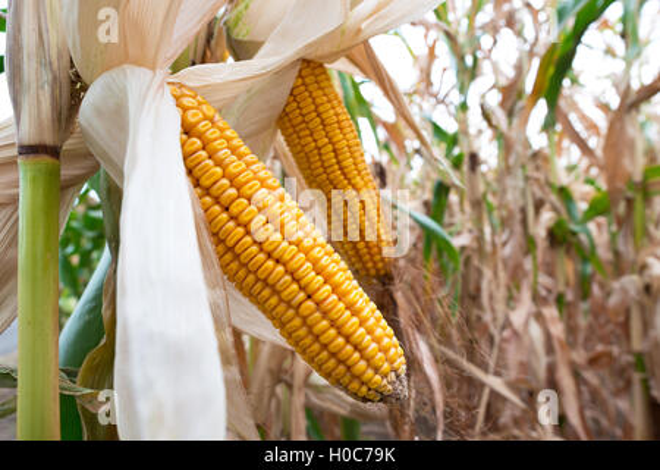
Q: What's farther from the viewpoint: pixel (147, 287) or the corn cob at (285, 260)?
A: the corn cob at (285, 260)
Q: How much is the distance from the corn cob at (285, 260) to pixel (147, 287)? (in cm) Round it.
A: 8 centimeters
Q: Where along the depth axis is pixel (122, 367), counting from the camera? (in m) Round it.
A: 0.25 meters
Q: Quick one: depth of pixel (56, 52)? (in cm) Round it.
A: 31 centimeters
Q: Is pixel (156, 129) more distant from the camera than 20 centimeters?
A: yes
